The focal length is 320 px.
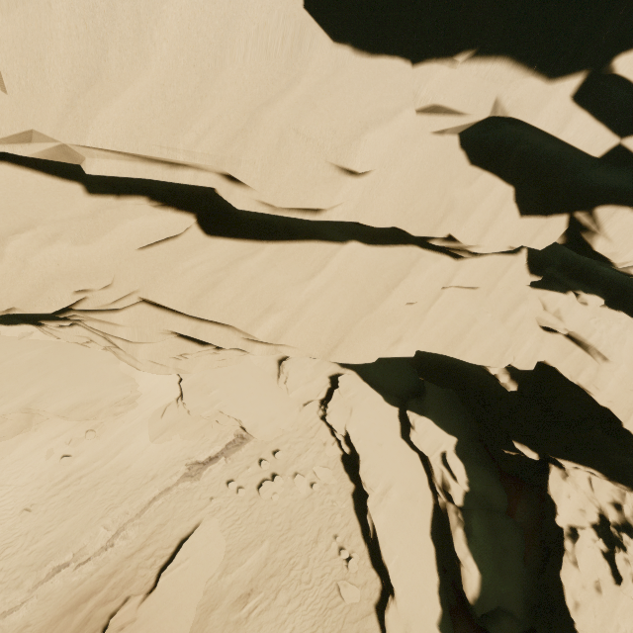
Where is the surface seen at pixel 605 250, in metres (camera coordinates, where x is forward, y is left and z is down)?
(8.35, -7.63, -1.74)

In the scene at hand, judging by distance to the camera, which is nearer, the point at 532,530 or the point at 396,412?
the point at 532,530

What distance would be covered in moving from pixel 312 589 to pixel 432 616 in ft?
16.4

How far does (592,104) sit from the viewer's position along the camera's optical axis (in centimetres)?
643

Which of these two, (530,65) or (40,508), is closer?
(530,65)

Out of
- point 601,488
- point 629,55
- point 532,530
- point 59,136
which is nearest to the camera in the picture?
point 59,136

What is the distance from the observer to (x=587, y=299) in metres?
11.3

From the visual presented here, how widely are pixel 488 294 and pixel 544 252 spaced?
2.63m

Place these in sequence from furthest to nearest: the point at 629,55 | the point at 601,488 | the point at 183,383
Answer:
the point at 183,383, the point at 601,488, the point at 629,55

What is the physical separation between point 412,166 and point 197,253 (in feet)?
16.7

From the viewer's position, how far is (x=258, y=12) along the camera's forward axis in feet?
16.0

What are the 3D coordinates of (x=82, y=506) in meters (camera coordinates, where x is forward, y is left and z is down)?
(15.52, 11.47, 9.33)

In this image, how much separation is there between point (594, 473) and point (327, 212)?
16.1m

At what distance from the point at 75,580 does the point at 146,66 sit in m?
19.3

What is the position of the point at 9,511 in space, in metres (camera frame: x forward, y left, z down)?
(15.23, 14.78, 9.40)

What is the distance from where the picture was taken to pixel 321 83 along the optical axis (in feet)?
18.0

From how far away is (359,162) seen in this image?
18.9 feet

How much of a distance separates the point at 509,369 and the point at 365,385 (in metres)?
9.32

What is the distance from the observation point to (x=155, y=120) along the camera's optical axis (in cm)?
517

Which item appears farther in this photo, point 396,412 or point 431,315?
point 396,412

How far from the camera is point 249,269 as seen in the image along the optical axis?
293 inches

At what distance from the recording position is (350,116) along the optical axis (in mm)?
5512

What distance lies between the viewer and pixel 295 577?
13898mm
